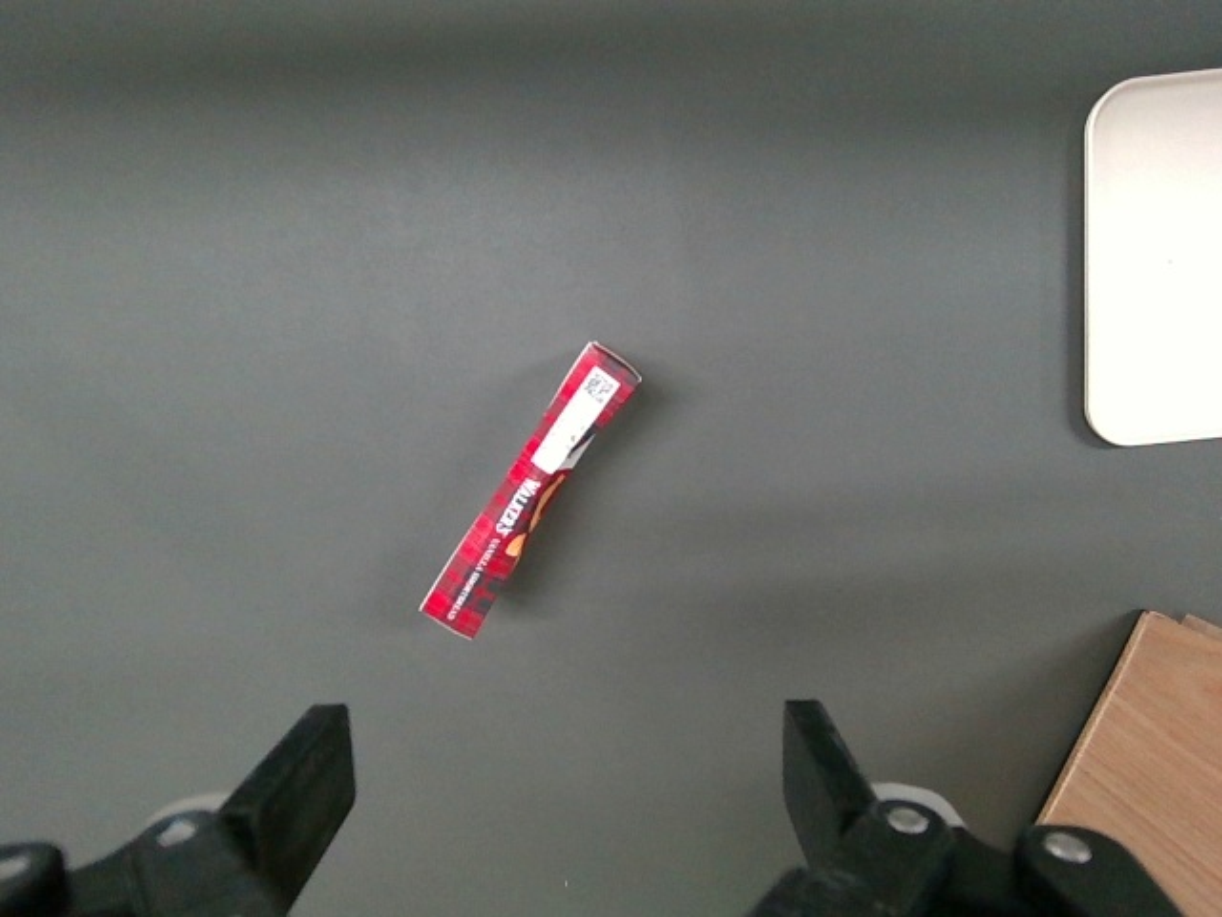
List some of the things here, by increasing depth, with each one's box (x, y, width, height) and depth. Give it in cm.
- red plaid box: [420, 342, 222, 296], 47.4 cm
- white plastic tray: [1085, 71, 137, 374], 52.7 cm

